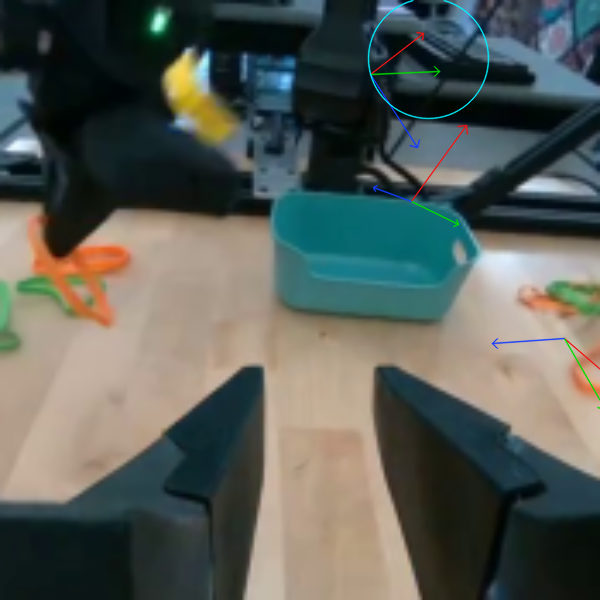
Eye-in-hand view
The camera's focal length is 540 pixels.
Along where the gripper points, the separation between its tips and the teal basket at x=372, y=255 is thirty-six centimetres.
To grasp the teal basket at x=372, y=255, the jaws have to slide right.
